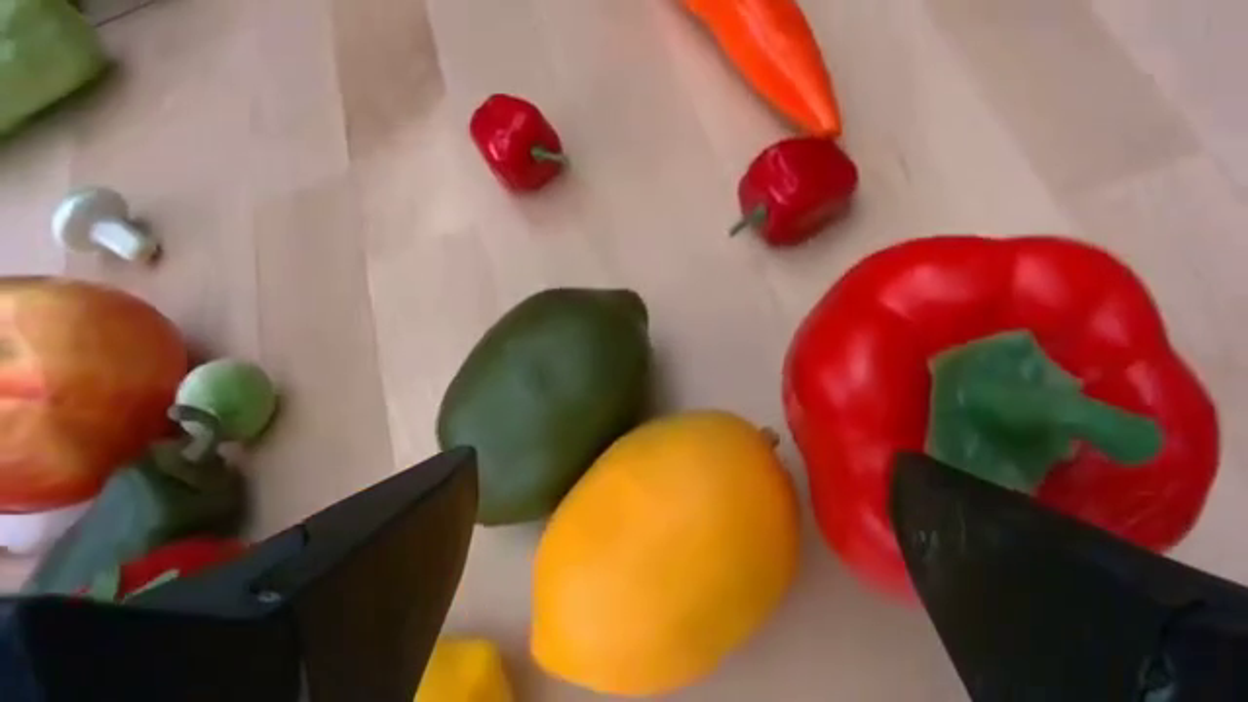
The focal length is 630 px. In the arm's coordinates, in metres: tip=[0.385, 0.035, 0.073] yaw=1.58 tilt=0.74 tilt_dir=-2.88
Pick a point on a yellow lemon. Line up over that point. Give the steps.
Yellow lemon: at (665, 566)
Going straight down, the gripper lands at: (712, 497)
Offset right in the picture ≈ -0.011 m
Offset up in the picture ≈ -0.015 m
Picture right, in the arm's axes = (cos(yaw), sin(yaw)) = (cos(1.58), sin(1.58)) = (-0.009, 1.000)
Picture up, in the arm's axes = (-sin(yaw), cos(yaw)) = (-1.000, -0.009)
Move = offset right × picture right + offset up × picture up = -0.011 × (-0.009, 1.000) + (-0.015) × (-1.000, -0.009) = (0.015, -0.011) m
Target = tip + move = (0.385, 0.035) + (0.015, -0.011) = (0.400, 0.024) m
Length of the move = √(0.015² + (-0.011)²) = 0.019 m
Lined up before moving (within 0.02 m)? 0.019 < 0.02, so yes
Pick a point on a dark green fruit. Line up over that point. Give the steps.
Dark green fruit: at (548, 390)
Going straight down, the gripper lands at: (712, 497)
Offset right in the picture ≈ -0.043 m
Offset up in the picture ≈ 0.030 m
Picture right, in the arm's axes = (cos(yaw), sin(yaw)) = (cos(1.58), sin(1.58)) = (-0.009, 1.000)
Picture up, in the arm's axes = (-sin(yaw), cos(yaw)) = (-1.000, -0.009)
Move = offset right × picture right + offset up × picture up = -0.043 × (-0.009, 1.000) + 0.030 × (-1.000, -0.009) = (-0.030, -0.043) m
Target = tip + move = (0.385, 0.035) + (-0.030, -0.043) = (0.355, -0.008) m
Length of the move = √((-0.030)² + (-0.043)²) = 0.052 m
Lined up before moving (within 0.02 m)? 0.052 ≥ 0.02, so no
